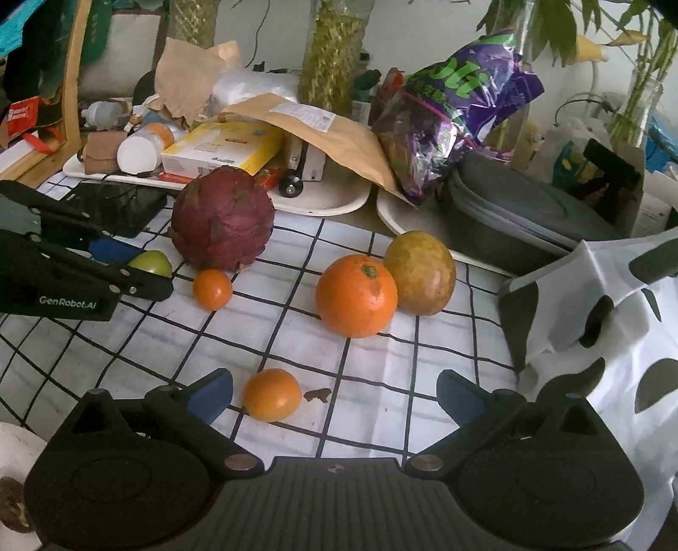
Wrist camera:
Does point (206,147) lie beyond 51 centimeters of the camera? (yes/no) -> No.
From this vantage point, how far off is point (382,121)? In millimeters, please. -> 325 millimeters.
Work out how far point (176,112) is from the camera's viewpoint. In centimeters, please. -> 29.0 centimeters.
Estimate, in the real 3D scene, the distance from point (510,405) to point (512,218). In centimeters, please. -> 19.3 centimeters.
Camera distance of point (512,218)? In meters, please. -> 0.218 meters.
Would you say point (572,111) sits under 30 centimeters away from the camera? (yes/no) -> No.
